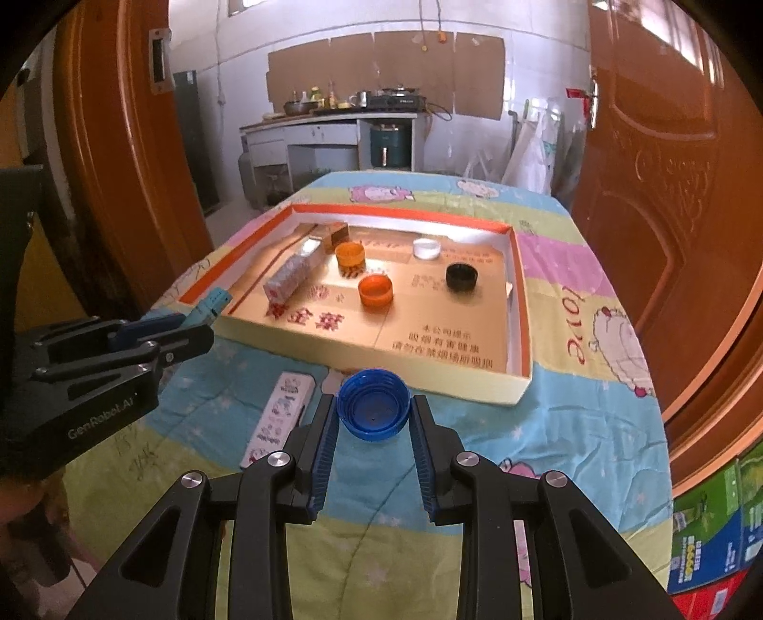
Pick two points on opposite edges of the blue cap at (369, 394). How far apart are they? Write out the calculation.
True span ≈ 3.1 cm
Opposite edges: (358, 372), (390, 437)
Apparent span = sqrt((390 - 358)^2 + (437 - 372)^2) = 72 px
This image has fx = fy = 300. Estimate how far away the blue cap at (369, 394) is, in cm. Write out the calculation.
Distance from the camera = focal length * true span / apparent span = 300 * 3.1 / 72 = 12.9 cm
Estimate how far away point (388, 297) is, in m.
0.255
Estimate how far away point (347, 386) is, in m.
0.123
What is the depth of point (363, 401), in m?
0.126
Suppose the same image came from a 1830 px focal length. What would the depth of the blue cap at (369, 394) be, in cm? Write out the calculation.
Distance from the camera = focal length * true span / apparent span = 1830 * 3.1 / 72 = 78.8 cm
